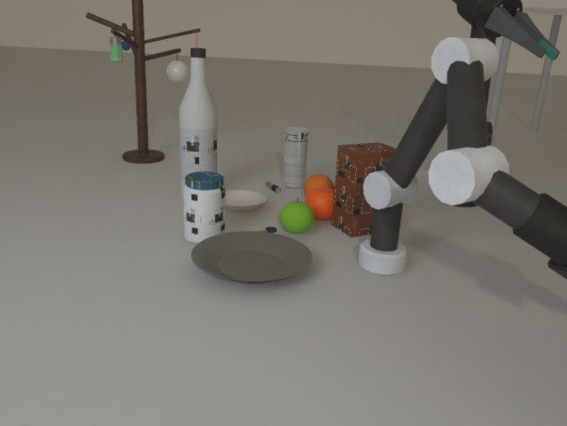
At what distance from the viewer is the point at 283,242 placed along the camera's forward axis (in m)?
0.873

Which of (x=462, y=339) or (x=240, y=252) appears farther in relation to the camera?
(x=240, y=252)

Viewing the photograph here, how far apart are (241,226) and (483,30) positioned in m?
0.512

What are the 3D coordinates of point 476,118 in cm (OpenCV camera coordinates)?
(20.8, -10.2, 57.5)

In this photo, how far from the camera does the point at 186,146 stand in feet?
3.499

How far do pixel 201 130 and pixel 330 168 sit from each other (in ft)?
1.504

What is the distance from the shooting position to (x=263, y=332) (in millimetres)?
650

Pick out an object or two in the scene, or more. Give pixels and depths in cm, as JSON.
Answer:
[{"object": "bowl", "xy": [243, 200], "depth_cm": 110.6}, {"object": "plate", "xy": [252, 256], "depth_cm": 84.6}]

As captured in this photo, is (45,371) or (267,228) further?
(267,228)

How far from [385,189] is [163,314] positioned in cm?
35.5

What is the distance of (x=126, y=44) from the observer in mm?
1439

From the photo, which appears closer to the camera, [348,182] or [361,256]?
[361,256]

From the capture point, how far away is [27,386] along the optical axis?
53.6 cm

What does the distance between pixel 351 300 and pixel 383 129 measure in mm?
1351

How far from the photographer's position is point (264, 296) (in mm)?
734

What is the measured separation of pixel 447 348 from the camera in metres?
0.637

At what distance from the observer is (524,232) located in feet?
1.748

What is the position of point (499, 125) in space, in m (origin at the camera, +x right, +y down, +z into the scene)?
(0.890, -0.360, 2.193)
